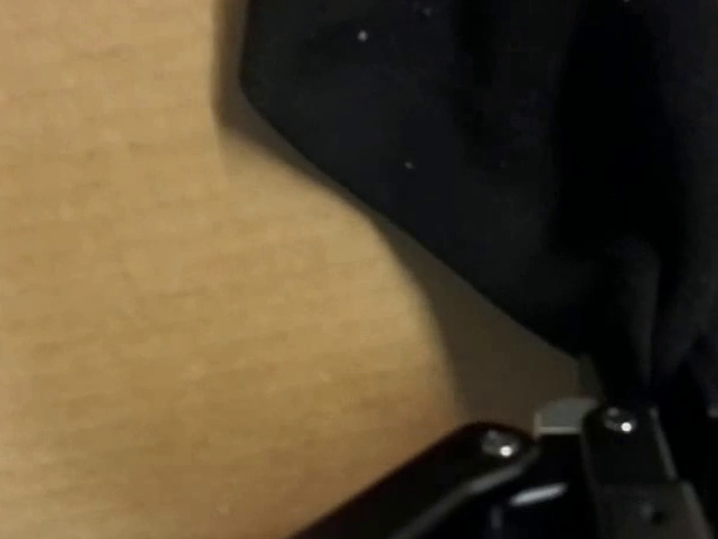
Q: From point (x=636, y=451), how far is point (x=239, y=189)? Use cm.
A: 10.9 centimeters
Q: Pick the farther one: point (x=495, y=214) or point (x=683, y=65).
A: point (x=495, y=214)
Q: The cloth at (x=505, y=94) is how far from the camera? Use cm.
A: 17.7 centimeters
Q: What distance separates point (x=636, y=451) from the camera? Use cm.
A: 11.5 centimeters
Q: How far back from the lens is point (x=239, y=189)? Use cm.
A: 19.3 centimeters
